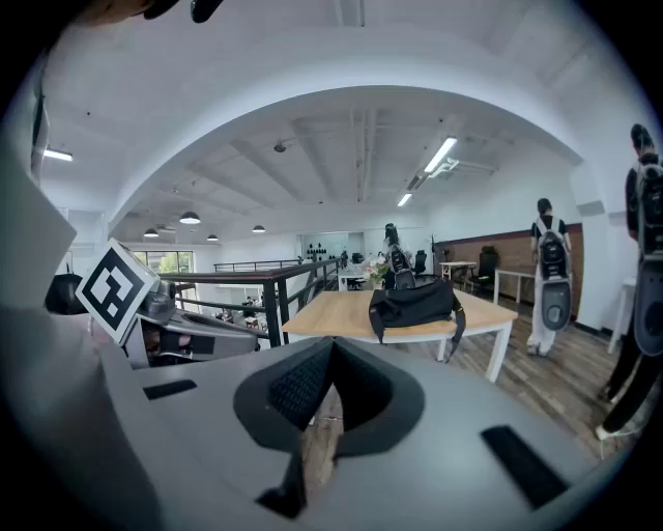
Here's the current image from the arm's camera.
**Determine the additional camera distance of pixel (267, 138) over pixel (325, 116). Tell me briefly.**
Close to 0.42 m.

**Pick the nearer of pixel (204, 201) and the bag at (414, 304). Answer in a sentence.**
The bag at (414, 304) is the nearer one.

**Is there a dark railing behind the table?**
Yes, there is a dark railing behind the table.

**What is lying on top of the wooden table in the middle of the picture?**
A black bag

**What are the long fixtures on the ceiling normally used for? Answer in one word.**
Lighting

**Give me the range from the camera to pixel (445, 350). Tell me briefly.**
1.37 m, roughly.

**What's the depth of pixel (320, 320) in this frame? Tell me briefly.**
Maybe 0.79 m.

